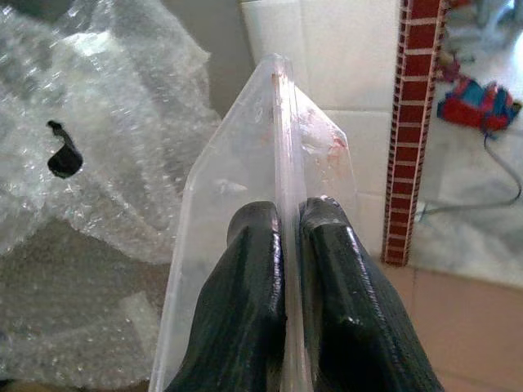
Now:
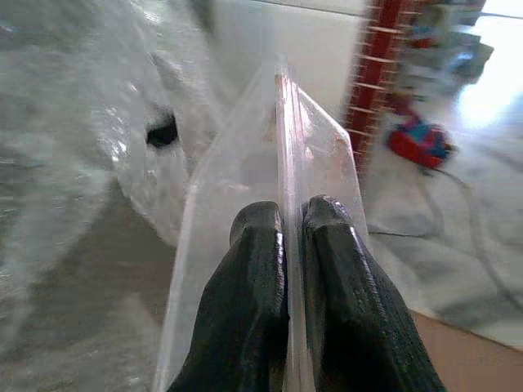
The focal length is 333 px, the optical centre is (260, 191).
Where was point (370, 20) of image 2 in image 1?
out of view
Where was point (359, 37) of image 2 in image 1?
[395, 4]
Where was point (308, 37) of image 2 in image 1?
[341, 18]
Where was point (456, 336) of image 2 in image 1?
out of view
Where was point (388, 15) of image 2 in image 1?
out of view
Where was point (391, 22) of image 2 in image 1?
out of view
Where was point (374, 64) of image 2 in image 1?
[416, 27]
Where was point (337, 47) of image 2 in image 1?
[374, 20]
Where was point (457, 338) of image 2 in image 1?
out of view
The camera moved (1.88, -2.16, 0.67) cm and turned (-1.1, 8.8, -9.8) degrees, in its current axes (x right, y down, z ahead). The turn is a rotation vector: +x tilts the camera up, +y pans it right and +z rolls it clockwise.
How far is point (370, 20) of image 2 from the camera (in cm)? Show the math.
Same point in image 1: out of view, so can't triangulate
Depth by eye ~ 53.3 cm
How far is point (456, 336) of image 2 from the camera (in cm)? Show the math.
Same point in image 1: out of view, so can't triangulate
Depth by eye ~ 87.4 cm
